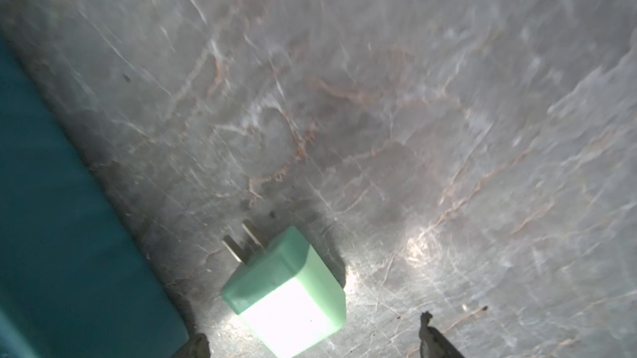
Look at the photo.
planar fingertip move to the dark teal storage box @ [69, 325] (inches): 3.5 left, 0.5 up
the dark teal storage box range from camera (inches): 3.6
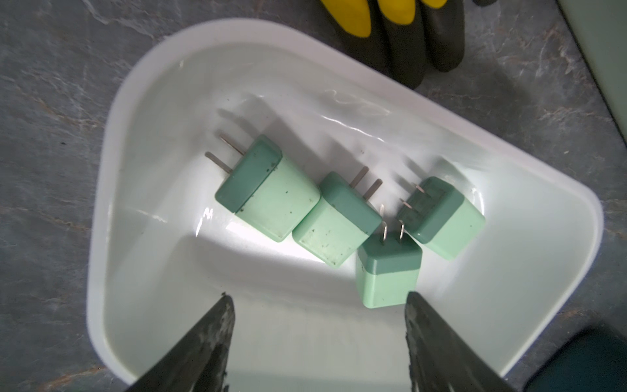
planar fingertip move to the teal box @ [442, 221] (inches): 3.3 right, 0.3 up
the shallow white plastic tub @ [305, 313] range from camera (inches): 6.9
